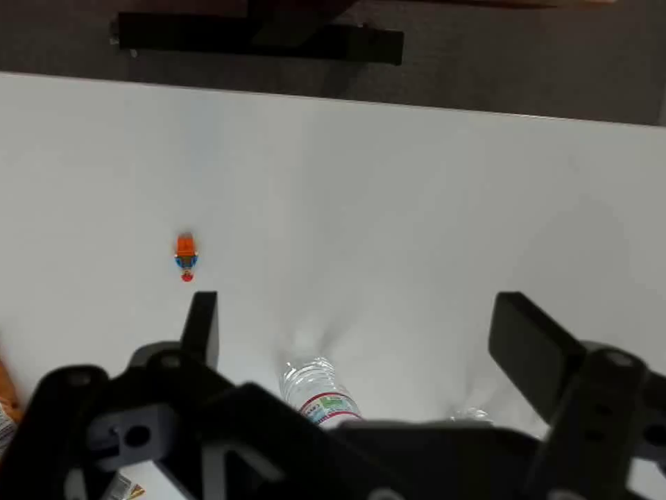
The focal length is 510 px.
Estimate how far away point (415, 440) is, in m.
0.09
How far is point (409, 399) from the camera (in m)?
0.60
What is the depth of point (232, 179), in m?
0.51
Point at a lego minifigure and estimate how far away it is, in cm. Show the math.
Location: (186, 255)
Edge pixels: (186, 232), (186, 281)
Size in pixels = 281 − 232 = 49 px
Real size ≈ 5.0 cm
Depth = focal length × real size / size in pixels = 510 × 5.0 / 49 = 52.0 cm
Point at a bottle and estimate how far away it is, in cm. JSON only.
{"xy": [327, 396], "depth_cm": 46.5}
